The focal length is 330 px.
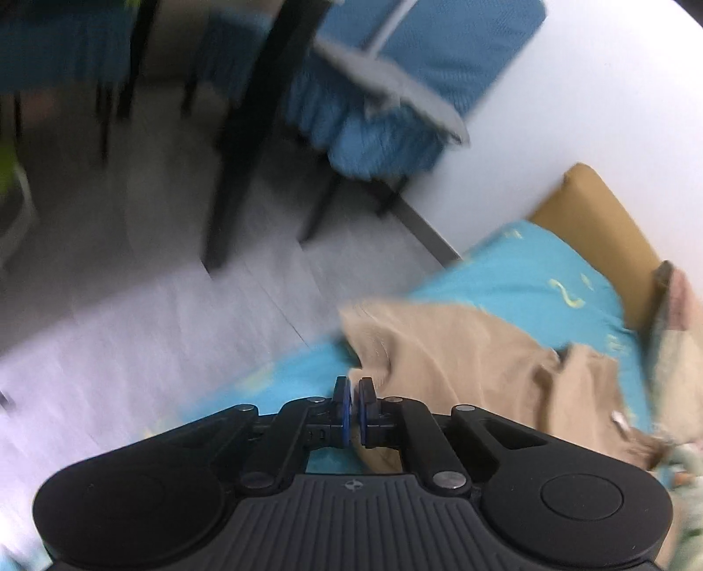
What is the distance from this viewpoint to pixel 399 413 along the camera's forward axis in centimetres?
9.9

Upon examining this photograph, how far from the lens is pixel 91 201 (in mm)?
549

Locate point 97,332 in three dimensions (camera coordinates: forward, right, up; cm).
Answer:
(43.6, -44.5, -5.0)

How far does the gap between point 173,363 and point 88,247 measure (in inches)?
12.85

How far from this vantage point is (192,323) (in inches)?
21.33

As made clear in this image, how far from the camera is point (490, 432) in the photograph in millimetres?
84

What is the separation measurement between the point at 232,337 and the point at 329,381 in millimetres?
437

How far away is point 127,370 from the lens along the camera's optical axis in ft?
1.430

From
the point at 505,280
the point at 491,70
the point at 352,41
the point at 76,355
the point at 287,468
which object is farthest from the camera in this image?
the point at 352,41

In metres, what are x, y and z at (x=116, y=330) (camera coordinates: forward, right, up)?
(0.458, -0.416, -0.046)

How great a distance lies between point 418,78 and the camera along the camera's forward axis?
0.764m

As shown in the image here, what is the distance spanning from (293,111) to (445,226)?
58.2cm

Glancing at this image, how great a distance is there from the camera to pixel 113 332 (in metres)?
0.453

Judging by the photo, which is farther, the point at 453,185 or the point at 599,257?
the point at 453,185

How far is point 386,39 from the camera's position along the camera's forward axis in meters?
0.765

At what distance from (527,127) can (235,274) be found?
0.834m

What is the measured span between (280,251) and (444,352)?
60.6cm

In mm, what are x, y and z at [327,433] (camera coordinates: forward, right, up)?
(98, -8, -41)

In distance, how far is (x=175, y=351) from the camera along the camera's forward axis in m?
0.498

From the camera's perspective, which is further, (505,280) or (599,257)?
(599,257)

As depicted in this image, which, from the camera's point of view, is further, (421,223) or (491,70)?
(421,223)

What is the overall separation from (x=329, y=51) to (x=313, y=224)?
40.7 cm

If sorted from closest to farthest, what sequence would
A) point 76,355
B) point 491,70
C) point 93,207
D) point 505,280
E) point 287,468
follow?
point 287,468 → point 505,280 → point 76,355 → point 93,207 → point 491,70
